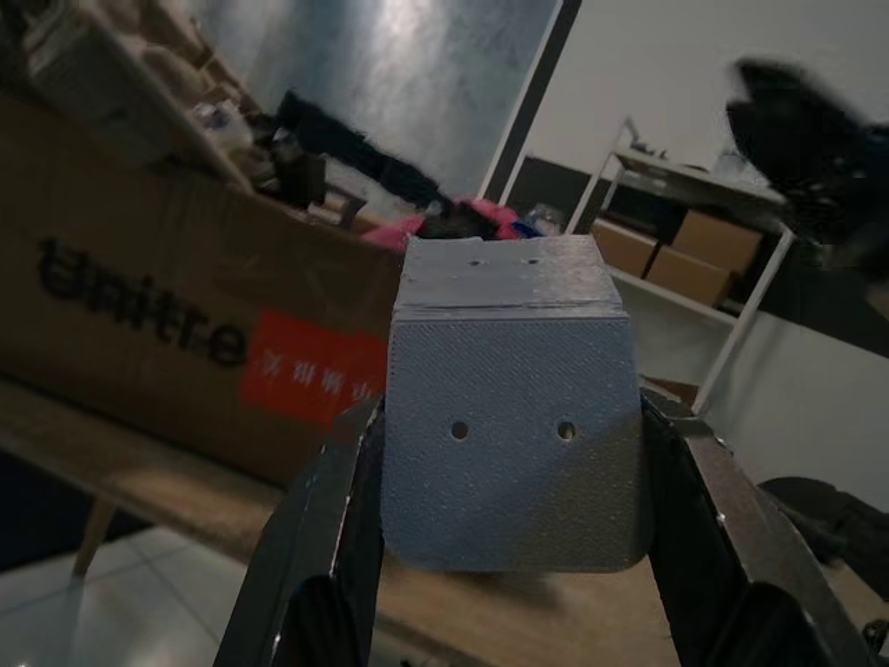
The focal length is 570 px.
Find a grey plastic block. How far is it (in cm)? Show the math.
Pixel: (514, 468)
Edge pixels: (386, 403), (638, 403)
Size in pixels = 638 - 386 = 252 px
True size ≈ 4.3 cm
Depth = focal length * true size / size in pixels = 570 * 4.3 / 252 = 9.7 cm
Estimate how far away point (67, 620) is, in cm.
101.2
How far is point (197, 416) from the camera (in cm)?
39.4
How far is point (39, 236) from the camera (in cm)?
37.7
